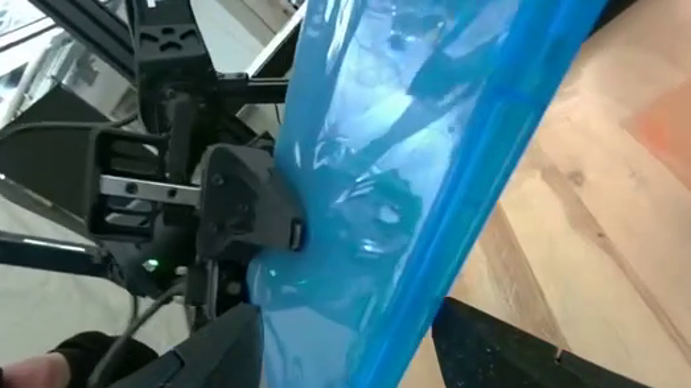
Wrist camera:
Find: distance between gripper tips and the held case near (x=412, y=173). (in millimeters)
38

